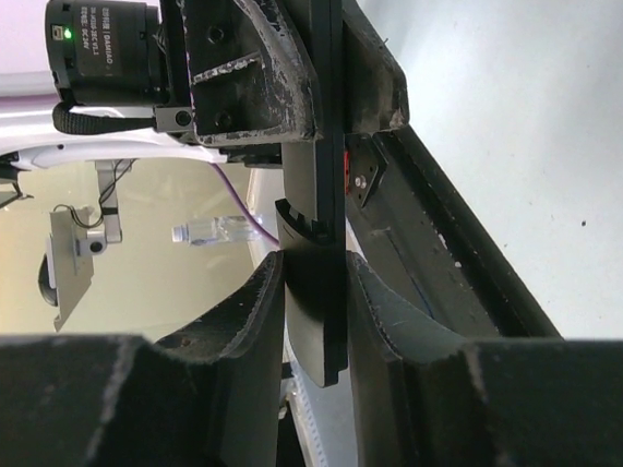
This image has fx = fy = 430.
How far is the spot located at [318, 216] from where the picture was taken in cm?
12
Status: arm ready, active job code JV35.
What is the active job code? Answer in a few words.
JV35
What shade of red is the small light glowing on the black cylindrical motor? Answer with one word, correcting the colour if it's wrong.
Green
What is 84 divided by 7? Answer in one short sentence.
84 divided by 7 is 12.
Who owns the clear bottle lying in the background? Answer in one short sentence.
I can't tell from the photo who owns the bottle.
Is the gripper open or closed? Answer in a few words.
Closed or nearly closed
